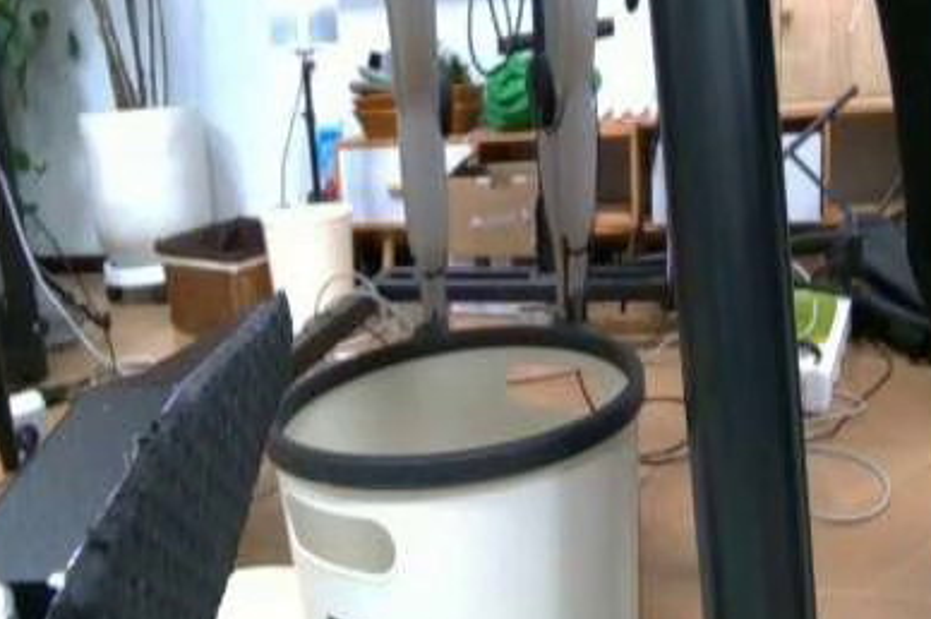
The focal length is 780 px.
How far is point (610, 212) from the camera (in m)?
2.364
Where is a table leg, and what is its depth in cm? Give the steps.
Pixel: (713, 332)
Opposite edges: (676, 283), (786, 273)
Span in the image = sqrt((786 - 676)**2 + (283 - 273)**2) = 110 px
Physical span ~ 4.4 cm
Depth = focal length * physical span / span in the image = 780 * 4.4 / 110 = 31.2 cm
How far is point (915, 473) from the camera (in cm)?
129.3
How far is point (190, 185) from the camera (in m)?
2.661
